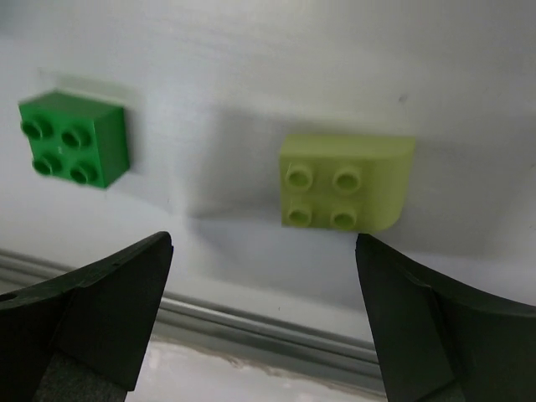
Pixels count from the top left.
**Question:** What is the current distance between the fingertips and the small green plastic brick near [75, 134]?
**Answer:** 9 cm

